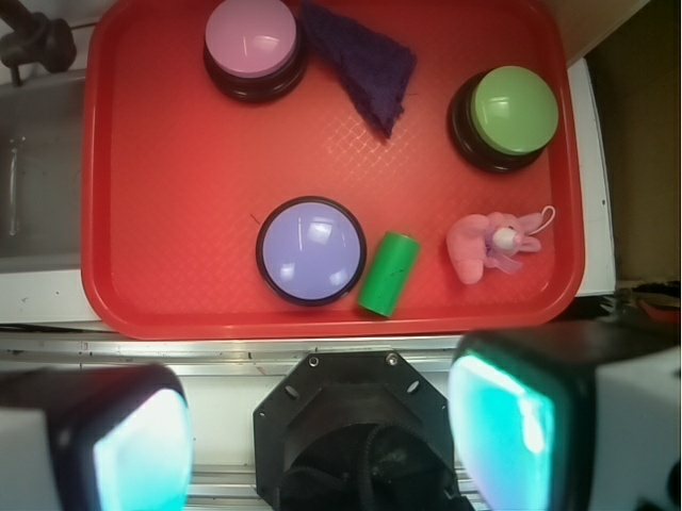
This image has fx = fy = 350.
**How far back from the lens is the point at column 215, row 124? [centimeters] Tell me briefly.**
29.1 cm.

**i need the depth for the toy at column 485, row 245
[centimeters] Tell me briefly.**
Maybe 26.8 cm.

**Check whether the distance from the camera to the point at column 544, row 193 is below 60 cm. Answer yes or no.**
yes

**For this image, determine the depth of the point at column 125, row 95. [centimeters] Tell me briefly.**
Somewhere near 29.0 cm.

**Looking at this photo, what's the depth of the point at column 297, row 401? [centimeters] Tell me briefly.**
Estimated at 26.7 cm.

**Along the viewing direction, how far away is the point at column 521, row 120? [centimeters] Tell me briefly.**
26.6 cm from the camera.

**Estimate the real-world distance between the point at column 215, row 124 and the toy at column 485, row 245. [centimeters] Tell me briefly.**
The distance is about 23.9 cm.

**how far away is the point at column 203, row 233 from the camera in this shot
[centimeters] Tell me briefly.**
It's about 28.8 cm away.

